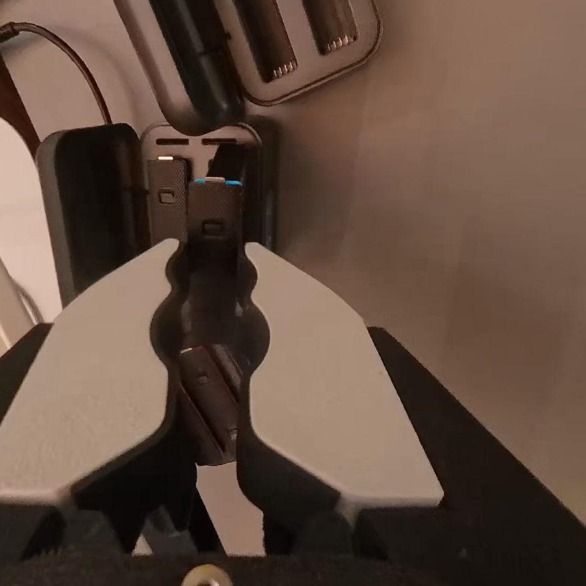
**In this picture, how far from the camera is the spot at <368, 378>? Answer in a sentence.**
Along the camera's viewing axis, the spot at <368, 378> is 3.4 in out.

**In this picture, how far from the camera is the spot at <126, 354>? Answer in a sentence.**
Along the camera's viewing axis, the spot at <126, 354> is 3.2 in out.

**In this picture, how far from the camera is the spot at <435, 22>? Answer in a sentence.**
Along the camera's viewing axis, the spot at <435, 22> is 7.2 in out.

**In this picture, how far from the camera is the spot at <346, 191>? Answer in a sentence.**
Along the camera's viewing axis, the spot at <346, 191> is 8.3 in out.

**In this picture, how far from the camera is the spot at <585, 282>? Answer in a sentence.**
Along the camera's viewing axis, the spot at <585, 282> is 8.6 in out.

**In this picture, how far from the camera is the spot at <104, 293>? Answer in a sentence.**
Along the camera's viewing axis, the spot at <104, 293> is 3.8 in out.

